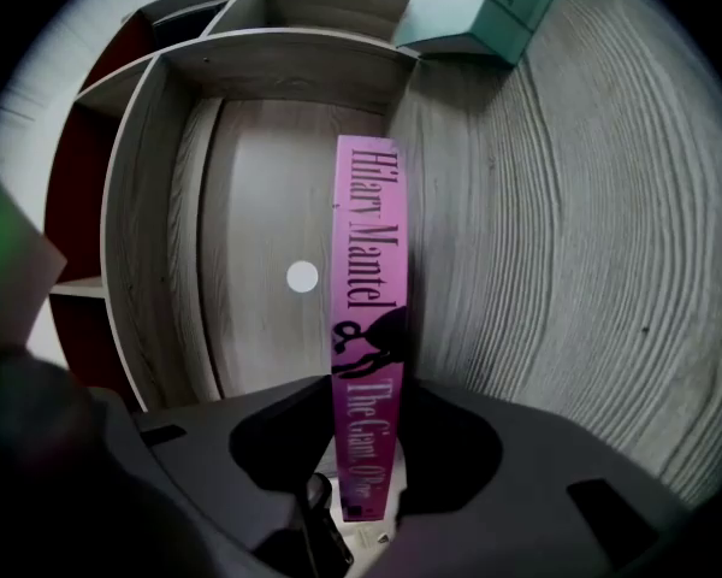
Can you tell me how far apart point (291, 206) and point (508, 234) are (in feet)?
0.887

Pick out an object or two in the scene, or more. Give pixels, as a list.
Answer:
- teal book (477,21)

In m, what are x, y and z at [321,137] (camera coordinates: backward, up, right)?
(-0.239, 0.240, -0.063)

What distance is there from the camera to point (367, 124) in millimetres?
248

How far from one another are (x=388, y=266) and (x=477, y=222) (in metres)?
0.070

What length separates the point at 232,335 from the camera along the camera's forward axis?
0.875 feet

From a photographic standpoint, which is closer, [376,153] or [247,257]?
[376,153]

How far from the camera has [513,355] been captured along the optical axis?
7.3 centimetres

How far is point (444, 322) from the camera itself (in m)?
0.126

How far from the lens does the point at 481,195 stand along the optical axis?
0.301 ft

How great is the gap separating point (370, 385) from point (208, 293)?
300 millimetres

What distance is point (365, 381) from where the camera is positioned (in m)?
0.078

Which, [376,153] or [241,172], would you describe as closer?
[376,153]

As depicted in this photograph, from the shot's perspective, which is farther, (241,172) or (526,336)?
(241,172)

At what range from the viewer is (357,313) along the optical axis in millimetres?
77

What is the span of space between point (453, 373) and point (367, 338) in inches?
3.18

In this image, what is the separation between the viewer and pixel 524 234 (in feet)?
0.227

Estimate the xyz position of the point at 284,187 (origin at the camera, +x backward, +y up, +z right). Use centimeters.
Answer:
(-24.4, 15.4, -11.6)
